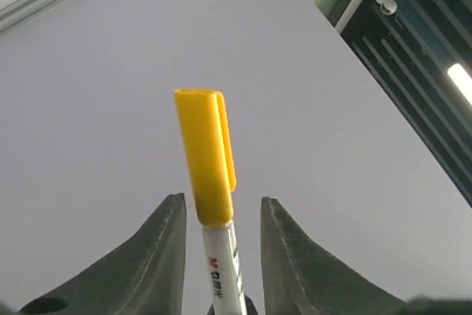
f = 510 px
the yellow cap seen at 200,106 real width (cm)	1.2
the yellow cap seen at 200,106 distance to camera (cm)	13.6
